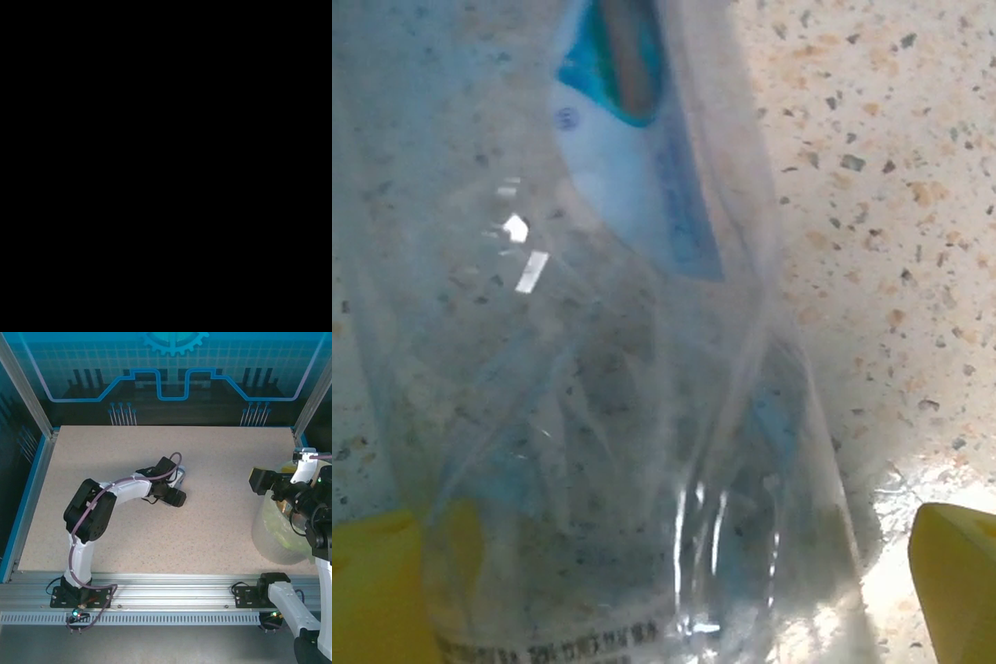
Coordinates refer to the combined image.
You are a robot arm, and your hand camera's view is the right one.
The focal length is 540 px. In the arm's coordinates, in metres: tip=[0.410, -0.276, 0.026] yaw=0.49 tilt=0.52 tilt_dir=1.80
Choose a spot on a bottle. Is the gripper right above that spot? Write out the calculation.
Bottle: at (592, 416)
Where the gripper would land: (684, 509)
Gap right in the picture ≈ -0.018 m
Gap up in the picture ≈ 0.017 m
Picture right, in the arm's axes = (cos(yaw), sin(yaw)) = (cos(0.49), sin(0.49)) = (0.882, 0.471)
Picture up, in the arm's axes = (-sin(yaw), cos(yaw)) = (-0.471, 0.882)
Move = gap right · picture right + gap up · picture up = -0.018 · (0.882, 0.471) + 0.017 · (-0.471, 0.882) = (-0.024, 0.007) m
Target = tip + move = (0.410, -0.276) + (-0.024, 0.007) = (0.386, -0.269) m
Length of the move = √((-0.024)² + 0.007²) = 0.025 m
Lined up (within 0.02 m)? 0.025 ≥ 0.02, so no
